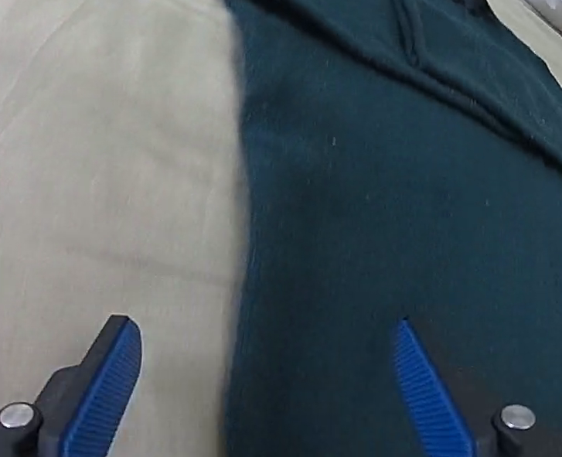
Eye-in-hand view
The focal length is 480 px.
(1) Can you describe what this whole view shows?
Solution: A dark teal piece of fabric, possibly a garment, lies over a pale beige cloth surface. Two gripper fingers with ridged blue pads reach in from the lower left and lower right corners. Some folds in the dark fabric show near the top.
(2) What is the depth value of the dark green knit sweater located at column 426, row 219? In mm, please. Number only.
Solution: 218
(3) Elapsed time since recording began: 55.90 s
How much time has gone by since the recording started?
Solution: 55.90 seconds have gone by since the recording started.
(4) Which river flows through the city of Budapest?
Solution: The Danube flows through Budapest.
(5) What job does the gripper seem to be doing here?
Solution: It seems to be handling or folding a piece of cloth laid out on a surface.
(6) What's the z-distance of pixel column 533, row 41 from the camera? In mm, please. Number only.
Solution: 500
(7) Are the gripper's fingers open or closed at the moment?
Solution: The fingers are open, with a wide gap between them.
